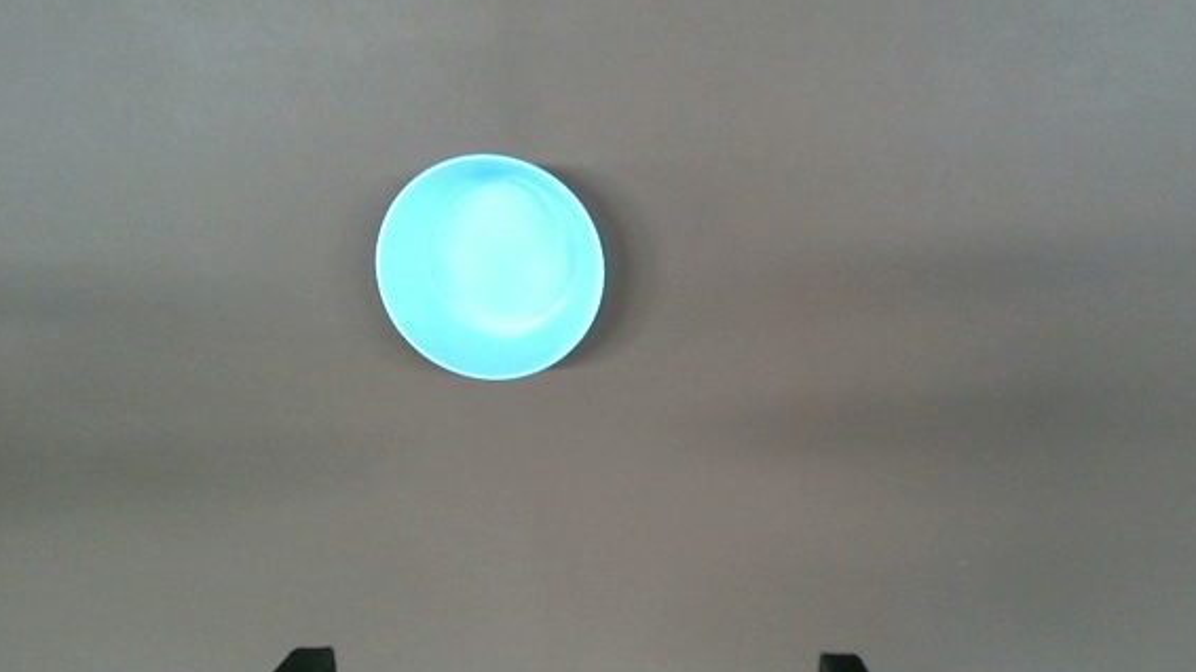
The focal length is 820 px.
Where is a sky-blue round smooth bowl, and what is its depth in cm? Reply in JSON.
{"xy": [491, 265], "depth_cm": 46.5}
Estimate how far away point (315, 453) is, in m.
0.508
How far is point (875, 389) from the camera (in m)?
0.492
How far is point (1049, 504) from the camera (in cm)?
51.4
